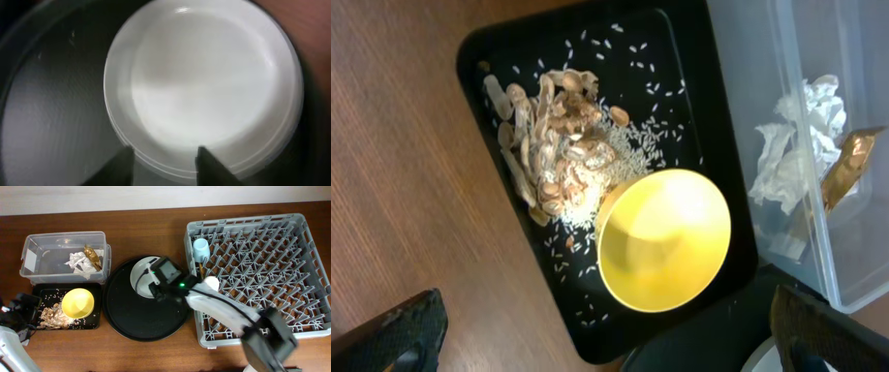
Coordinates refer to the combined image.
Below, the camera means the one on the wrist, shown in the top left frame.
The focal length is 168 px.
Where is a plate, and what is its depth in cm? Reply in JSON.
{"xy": [207, 82], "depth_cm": 18.0}
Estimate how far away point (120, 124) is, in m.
0.167
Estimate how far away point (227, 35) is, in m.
0.184
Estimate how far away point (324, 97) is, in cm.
17.2
